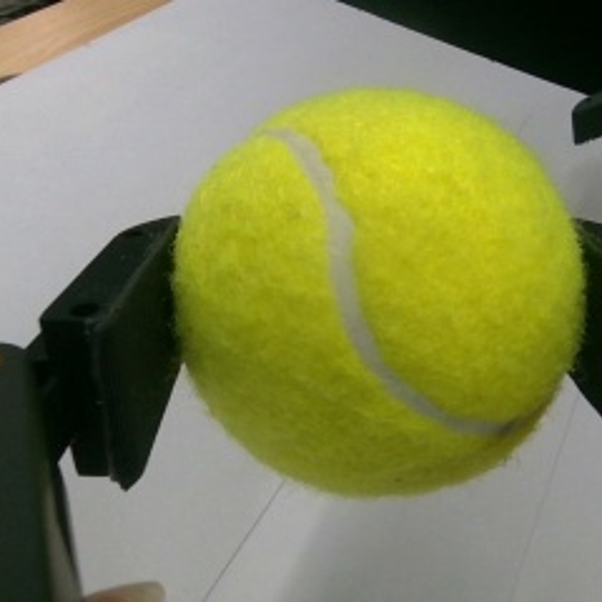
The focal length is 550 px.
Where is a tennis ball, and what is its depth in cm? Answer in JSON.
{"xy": [380, 279], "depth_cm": 5.9}
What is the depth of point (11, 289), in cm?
25.1
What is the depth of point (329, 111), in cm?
6.9
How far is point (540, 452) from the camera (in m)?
0.233
